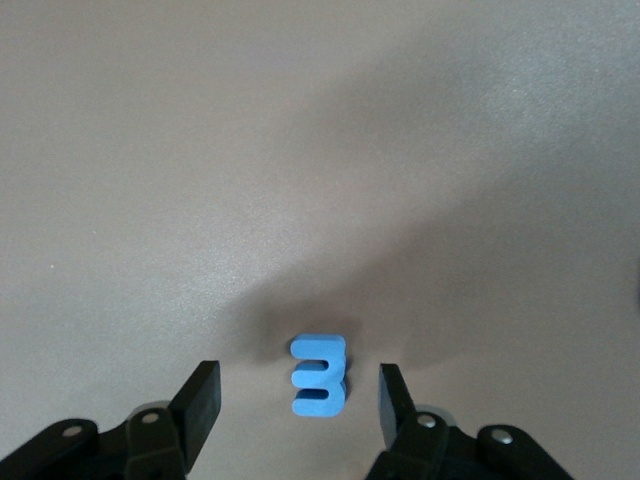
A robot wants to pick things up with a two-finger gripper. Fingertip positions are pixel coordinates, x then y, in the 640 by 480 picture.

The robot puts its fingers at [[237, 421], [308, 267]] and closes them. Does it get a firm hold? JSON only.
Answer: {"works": false, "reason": "slips"}

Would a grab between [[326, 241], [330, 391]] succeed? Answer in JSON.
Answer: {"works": false, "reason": "finger_hits_object"}

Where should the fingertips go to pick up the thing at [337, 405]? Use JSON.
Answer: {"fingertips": [[246, 369], [395, 390]]}

